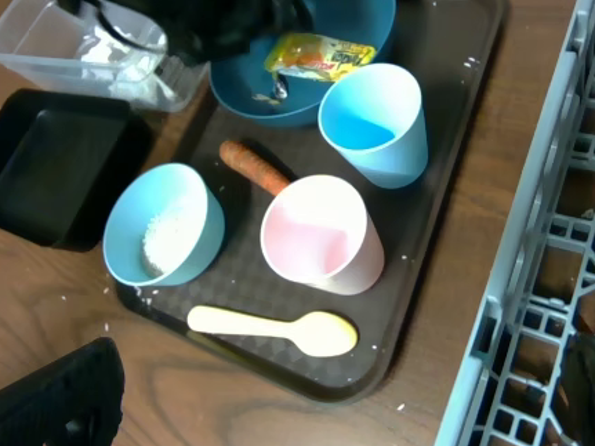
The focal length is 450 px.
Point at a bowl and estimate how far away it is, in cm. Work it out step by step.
Location: (170, 187)
Endpoints: (107, 226), (224, 222)
Size in pixels = √((224 − 107)² + (226 − 222)²) = 117 px
Real size ≈ 11.6 cm
Distance from the camera = focal length × real size / size in pixels = 450 × 11.6 / 117 = 44.6 cm
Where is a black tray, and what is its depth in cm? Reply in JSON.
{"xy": [450, 10], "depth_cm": 43.7}
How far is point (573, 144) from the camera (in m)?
0.33
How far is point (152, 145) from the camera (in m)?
0.53
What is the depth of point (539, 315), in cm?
29.5
